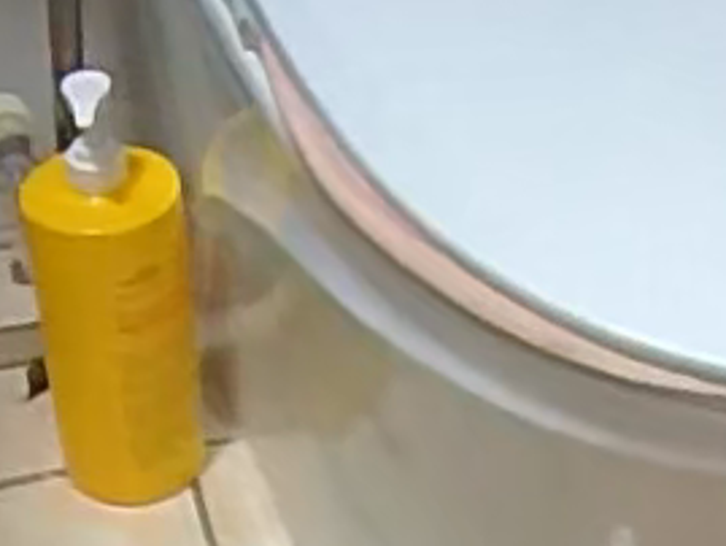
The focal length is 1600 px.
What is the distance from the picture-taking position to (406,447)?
1.192 m

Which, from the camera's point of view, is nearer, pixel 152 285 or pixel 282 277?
pixel 152 285

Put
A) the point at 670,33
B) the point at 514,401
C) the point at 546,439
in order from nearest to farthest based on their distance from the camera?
the point at 514,401, the point at 670,33, the point at 546,439

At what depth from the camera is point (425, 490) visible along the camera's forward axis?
1.192 meters

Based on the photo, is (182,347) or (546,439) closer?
(182,347)

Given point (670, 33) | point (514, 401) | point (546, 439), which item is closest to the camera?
point (514, 401)

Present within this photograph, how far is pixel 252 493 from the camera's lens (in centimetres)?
110.1

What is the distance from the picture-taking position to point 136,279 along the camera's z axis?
37.76 inches

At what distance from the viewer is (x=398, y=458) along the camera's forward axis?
3.919 feet

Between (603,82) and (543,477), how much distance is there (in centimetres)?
33.5

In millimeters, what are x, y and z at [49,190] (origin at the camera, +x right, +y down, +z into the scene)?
(-188, -49, 969)

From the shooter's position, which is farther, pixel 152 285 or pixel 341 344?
pixel 341 344

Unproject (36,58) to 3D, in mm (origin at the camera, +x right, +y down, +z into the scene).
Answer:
(-223, -146, 1099)

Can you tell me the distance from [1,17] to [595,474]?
52.8 cm

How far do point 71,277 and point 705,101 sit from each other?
400mm

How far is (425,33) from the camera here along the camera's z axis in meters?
0.954

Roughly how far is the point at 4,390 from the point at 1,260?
0.365 ft

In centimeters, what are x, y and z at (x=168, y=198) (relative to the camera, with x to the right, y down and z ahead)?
(-11.7, -4.5, 96.7)

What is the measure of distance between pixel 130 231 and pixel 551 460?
1.283 feet

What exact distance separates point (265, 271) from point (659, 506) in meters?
0.339

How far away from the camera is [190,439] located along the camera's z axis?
1029 millimetres

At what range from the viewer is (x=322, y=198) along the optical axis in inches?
23.72

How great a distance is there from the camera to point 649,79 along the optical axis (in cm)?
96.6
